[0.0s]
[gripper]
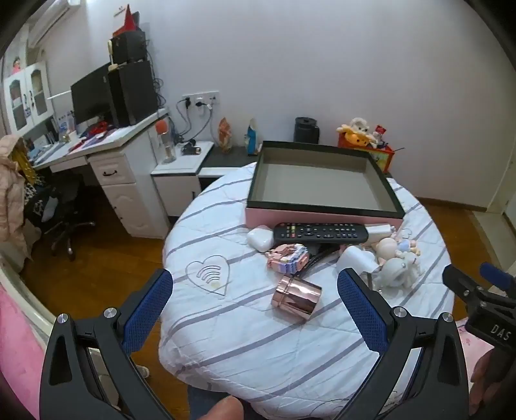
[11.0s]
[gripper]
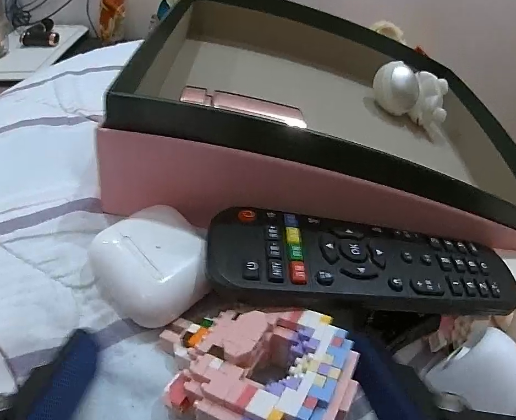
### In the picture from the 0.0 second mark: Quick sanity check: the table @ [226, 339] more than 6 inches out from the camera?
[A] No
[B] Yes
B

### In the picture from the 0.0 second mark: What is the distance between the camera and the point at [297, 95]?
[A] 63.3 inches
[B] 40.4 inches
B

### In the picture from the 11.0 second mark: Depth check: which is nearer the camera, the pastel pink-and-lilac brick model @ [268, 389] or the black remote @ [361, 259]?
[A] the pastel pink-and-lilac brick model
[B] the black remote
A

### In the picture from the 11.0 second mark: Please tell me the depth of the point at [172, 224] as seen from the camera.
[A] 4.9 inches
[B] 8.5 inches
A

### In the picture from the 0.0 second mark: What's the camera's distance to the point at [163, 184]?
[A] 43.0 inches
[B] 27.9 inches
A

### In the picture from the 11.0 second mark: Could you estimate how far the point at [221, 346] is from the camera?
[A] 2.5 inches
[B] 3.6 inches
B

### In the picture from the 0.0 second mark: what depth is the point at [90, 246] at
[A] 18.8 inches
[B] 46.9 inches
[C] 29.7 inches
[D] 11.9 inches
B

